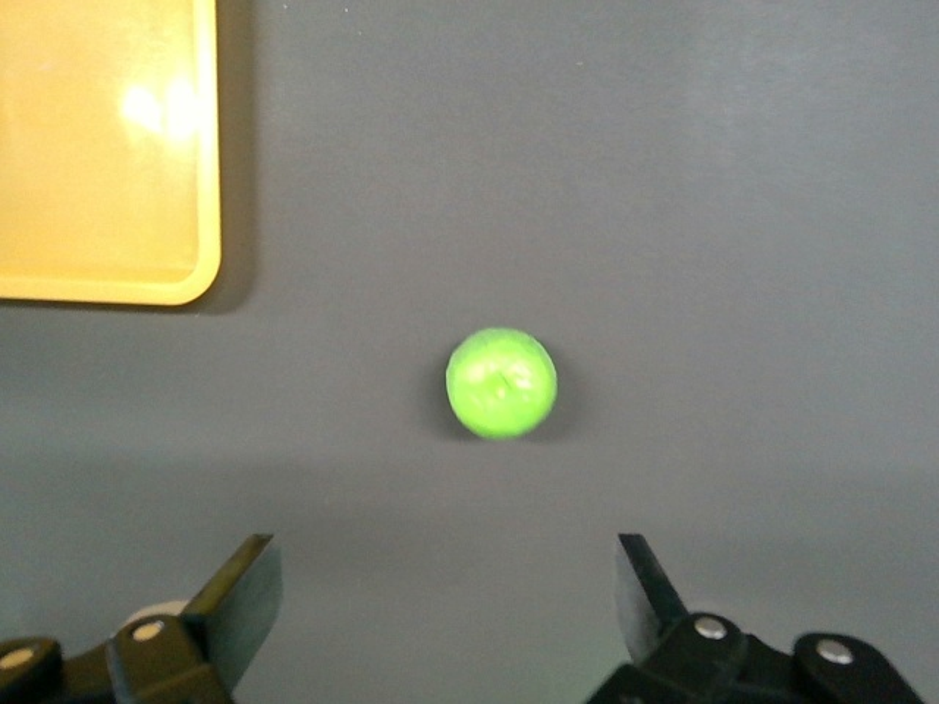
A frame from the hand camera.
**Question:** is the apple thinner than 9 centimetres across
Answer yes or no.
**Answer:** yes

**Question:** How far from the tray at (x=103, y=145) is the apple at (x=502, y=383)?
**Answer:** 33.5 centimetres

